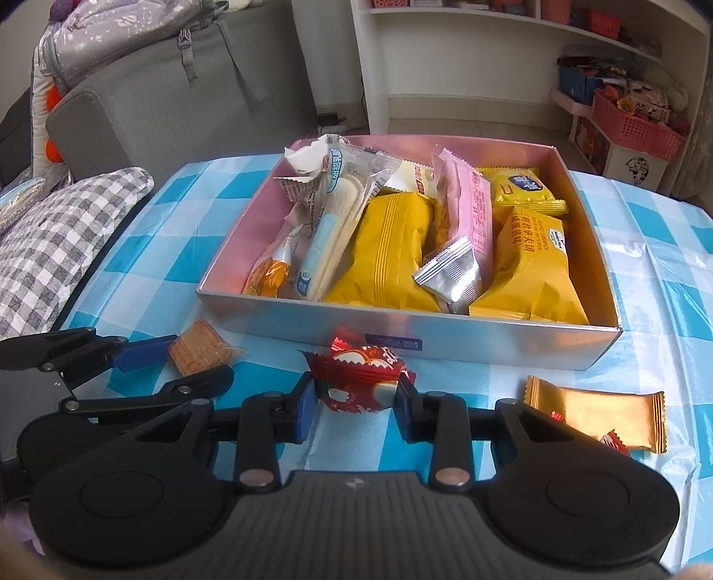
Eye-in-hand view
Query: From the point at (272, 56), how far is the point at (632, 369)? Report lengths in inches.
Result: 37.9
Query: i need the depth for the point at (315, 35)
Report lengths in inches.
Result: 32.7
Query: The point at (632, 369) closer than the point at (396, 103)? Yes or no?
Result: Yes.
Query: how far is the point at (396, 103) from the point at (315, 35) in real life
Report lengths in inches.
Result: 15.5
